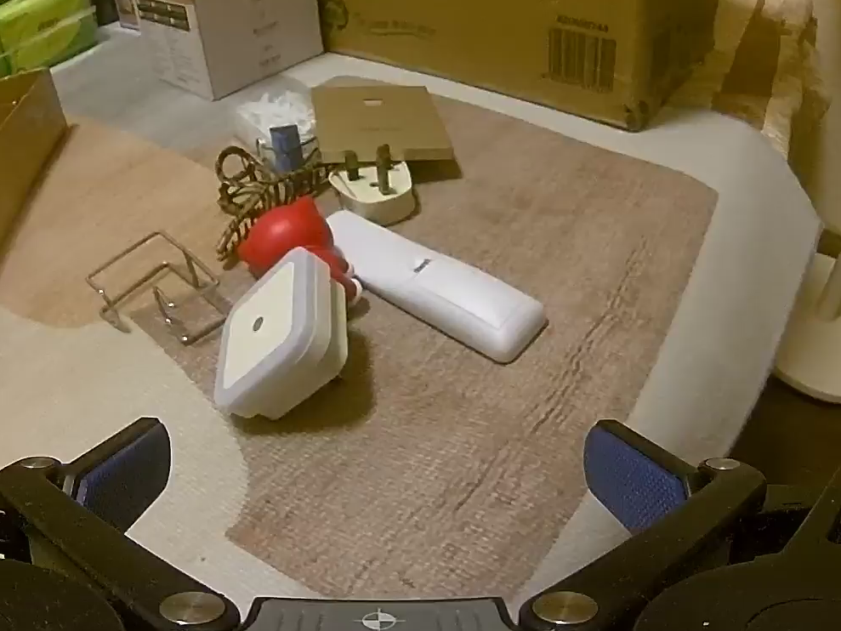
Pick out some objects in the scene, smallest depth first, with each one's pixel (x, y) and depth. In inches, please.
- white plastic container: [285, 339]; 9.9 in
- white rectangular device: [474, 308]; 11.9 in
- red rubber bulb: [280, 230]; 12.9 in
- metal wire stand: [204, 284]; 14.1 in
- brown cable: [248, 188]; 15.4 in
- flat cardboard box: [359, 120]; 16.4 in

